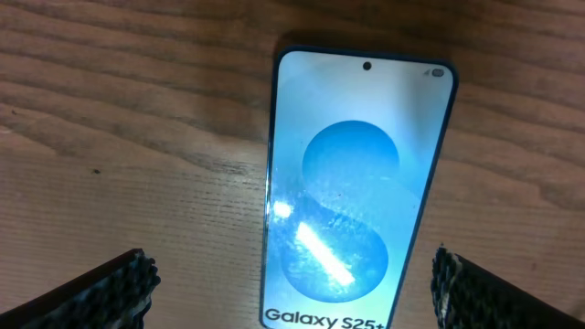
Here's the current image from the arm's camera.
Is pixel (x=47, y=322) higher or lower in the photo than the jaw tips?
Lower.

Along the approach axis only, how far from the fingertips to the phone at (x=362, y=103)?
0.051m forward.

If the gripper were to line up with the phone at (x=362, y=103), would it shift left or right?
right

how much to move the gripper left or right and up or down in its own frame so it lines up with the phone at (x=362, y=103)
0.029m right, then 0.041m up.

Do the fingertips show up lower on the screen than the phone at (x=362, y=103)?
Yes.

